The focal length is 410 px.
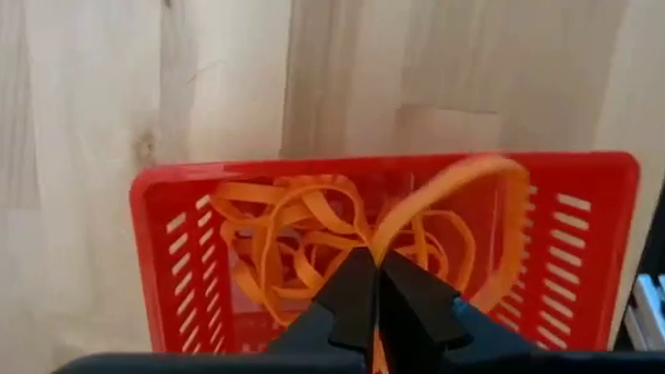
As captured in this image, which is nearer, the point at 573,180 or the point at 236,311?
the point at 573,180

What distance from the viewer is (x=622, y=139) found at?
0.614 feet

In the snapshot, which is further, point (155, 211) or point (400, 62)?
point (400, 62)

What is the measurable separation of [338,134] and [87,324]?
13.4cm

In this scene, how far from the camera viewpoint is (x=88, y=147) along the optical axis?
156 millimetres

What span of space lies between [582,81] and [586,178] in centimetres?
6.1

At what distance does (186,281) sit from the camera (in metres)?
0.136

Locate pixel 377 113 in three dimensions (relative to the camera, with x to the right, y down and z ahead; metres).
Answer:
(0.019, -0.030, 0.169)

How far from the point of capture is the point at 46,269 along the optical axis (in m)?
0.165

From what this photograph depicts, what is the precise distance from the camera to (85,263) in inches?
6.55

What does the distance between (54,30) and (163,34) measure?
0.122 feet

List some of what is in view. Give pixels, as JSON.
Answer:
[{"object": "orange band", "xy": [454, 201]}]

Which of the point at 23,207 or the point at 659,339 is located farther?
the point at 659,339

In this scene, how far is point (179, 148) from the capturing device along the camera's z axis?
0.529ft

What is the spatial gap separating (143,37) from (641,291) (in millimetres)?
256

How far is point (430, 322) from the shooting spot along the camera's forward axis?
6.4cm

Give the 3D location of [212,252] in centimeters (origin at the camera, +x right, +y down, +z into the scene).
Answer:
(-4.6, 2.5, 15.6)

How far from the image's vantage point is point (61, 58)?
14.8cm
